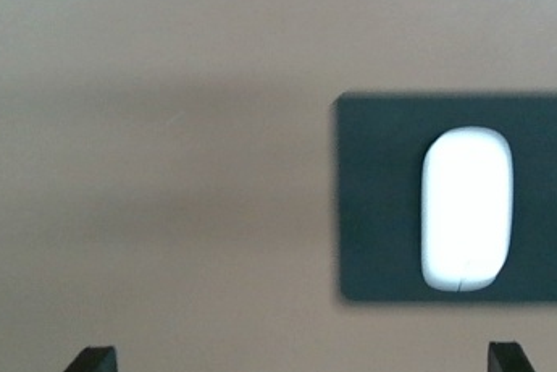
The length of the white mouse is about 12.0 cm.
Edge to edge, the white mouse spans 6.4 cm.
